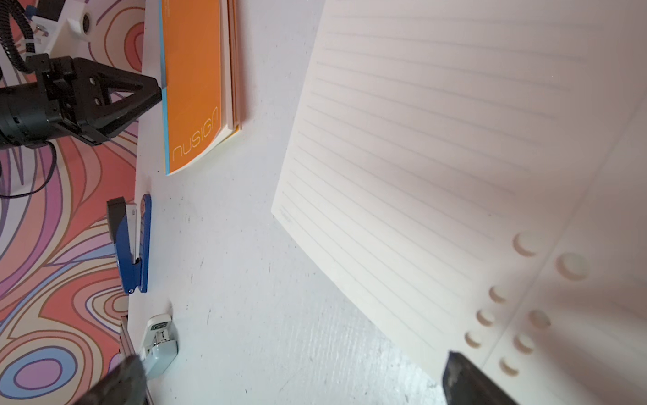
Operator: How far away does the white stapler at (159, 343) sit from the point where this was shot? Measure in cm.
Robot: 36.9 centimetres
Operator: How far away does the spot at pixel (140, 11) sit from the point where this was shot? Measure in cm.
Robot: 58.2 centimetres
Operator: How far away does the blue stapler at (132, 246) sit from the point where this was shot? Measure in cm.
Robot: 47.8 centimetres
Operator: How far away does the notebook at (194, 64) sit from the point where this was shot? Measure in cm.
Robot: 30.2 centimetres
